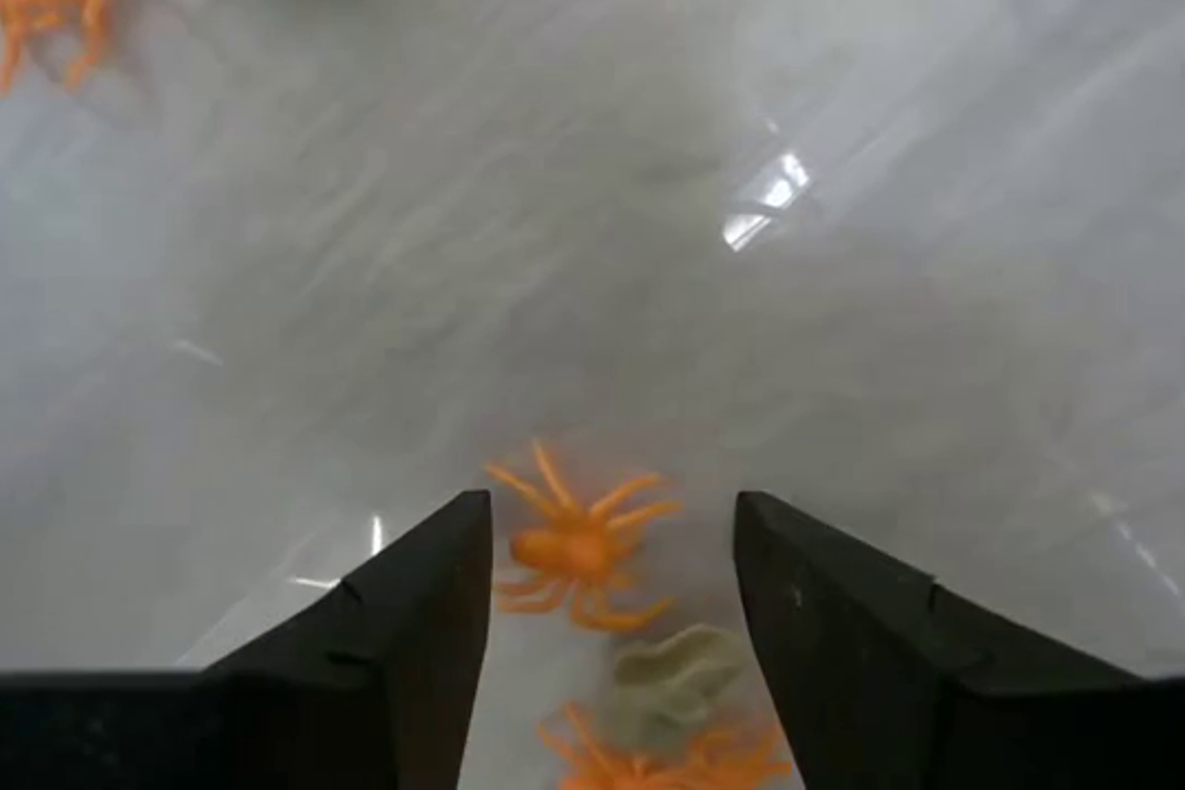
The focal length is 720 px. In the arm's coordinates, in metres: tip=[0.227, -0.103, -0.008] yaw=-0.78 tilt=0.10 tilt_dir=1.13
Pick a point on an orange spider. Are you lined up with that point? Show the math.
Orange spider: pixel (578, 536)
Spot straight below the gripper: (615, 513)
Offset right in the picture ≈ -0.006 m
Offset up in the picture ≈ -0.004 m
Picture right, in the arm's axes = (cos(yaw), sin(yaw)) = (cos(-0.78), sin(-0.78)) = (0.711, -0.703)
Picture up, in the arm's axes = (-sin(yaw), cos(yaw)) = (0.703, 0.711)
Move = offset right · picture right + offset up · picture up = -0.006 · (0.711, -0.703) + (-0.004) · (0.703, 0.711) = (-0.007, 0.001) m
Goal = tip + move = (0.227, -0.103) + (-0.007, 0.001) = (0.220, -0.102) m
Length of the move = √((-0.007)² + 0.001²) = 0.007 m
Lined up (within 0.02 m)? 0.007 < 0.02, so yes
